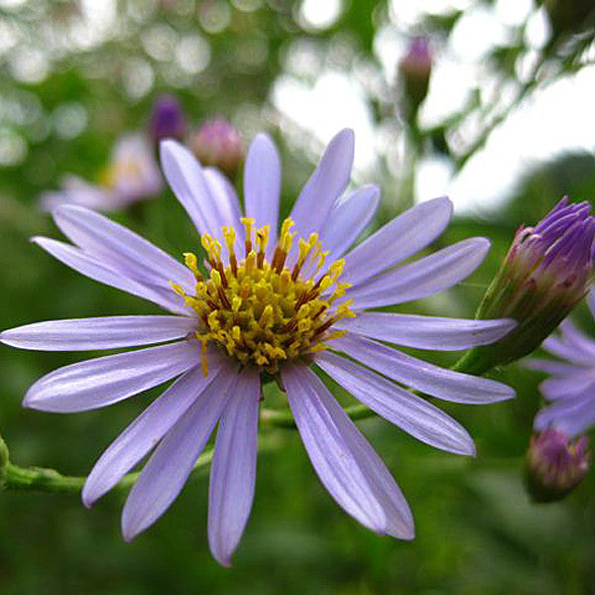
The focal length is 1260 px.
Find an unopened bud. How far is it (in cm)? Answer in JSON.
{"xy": [536, 283], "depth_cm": 7.9}
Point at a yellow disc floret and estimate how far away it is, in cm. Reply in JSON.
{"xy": [267, 298], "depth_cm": 8.7}
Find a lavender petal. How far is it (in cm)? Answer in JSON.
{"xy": [234, 467], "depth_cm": 7.4}
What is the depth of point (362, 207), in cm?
8.9
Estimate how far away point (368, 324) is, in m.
0.084
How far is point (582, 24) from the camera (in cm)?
10.9
